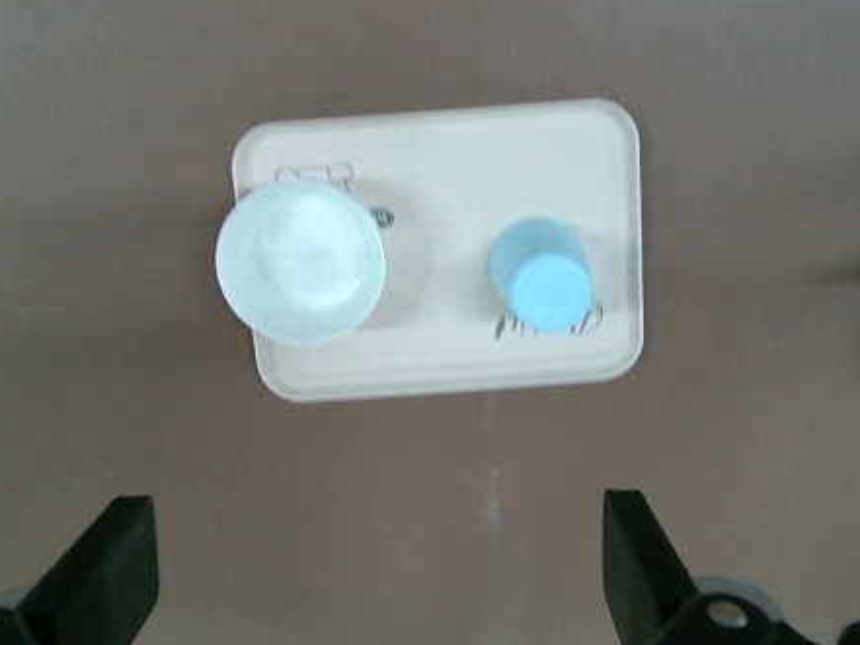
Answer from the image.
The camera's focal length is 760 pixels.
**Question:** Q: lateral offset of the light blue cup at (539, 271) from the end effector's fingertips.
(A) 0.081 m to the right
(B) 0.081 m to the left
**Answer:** (A)

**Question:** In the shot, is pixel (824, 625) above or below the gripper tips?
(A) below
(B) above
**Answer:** (A)

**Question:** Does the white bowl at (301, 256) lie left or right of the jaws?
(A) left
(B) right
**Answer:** (A)

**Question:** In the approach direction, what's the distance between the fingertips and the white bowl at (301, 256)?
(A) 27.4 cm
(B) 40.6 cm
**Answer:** (B)

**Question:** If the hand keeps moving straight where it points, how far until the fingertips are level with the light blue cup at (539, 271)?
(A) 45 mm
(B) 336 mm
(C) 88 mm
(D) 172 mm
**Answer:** (B)

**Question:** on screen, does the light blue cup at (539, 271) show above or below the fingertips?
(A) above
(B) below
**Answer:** (A)

